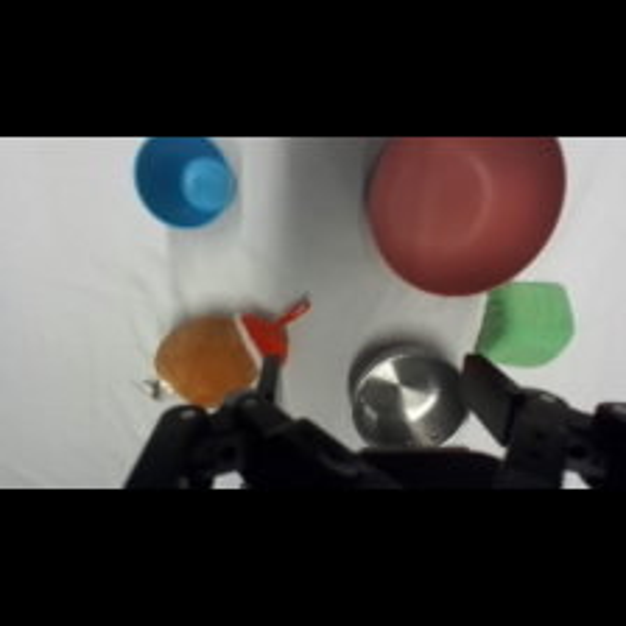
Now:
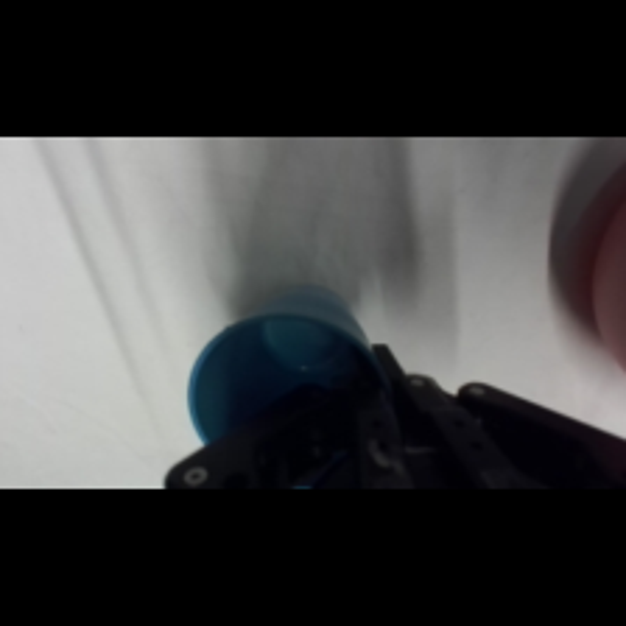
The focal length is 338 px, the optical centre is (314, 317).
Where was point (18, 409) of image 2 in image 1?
[26, 206]
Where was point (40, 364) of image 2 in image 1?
[51, 177]
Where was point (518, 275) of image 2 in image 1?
[345, 191]
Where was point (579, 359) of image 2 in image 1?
[376, 253]
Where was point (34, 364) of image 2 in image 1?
[47, 176]
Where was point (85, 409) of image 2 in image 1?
[71, 216]
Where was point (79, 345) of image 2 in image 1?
[80, 170]
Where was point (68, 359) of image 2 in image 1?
[70, 178]
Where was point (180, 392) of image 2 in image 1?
[136, 219]
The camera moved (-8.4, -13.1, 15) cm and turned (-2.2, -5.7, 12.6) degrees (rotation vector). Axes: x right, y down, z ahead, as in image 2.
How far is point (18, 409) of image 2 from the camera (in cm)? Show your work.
In image 1: (26, 206)
Lens distortion: small
With the camera's turn undone = (26, 206) rotated by (2.2, 5.7, -12.6) degrees = (60, 259)
Shift in y = 259 - 409 = -150 px
Pixels from centre = 259 - 317 = -58 px
Depth = (focal length · move down - pixels from centre · move ahead) / shift = (338 · (-13.1) - (-58) · 15) / (-150) = (-4427.8 - (-870)) / (-150) = -3557.8 / (-150) = 23.7 cm
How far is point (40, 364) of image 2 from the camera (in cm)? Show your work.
In image 1: (51, 177)
Lens distortion: small
With the camera's turn undone = (51, 177) rotated by (2.2, 5.7, -12.6) degrees = (75, 226)
Shift in y = 226 - 364 = -138 px
Pixels from centre = 226 - 317 = -91 px
Depth = (focal length · move down - pixels from centre · move ahead) / shift = (338 · (-13.1) - (-91) · 15) / (-138) = (-4427.8 - (-1365)) / (-138) = -3062.8 / (-138) = 22.2 cm
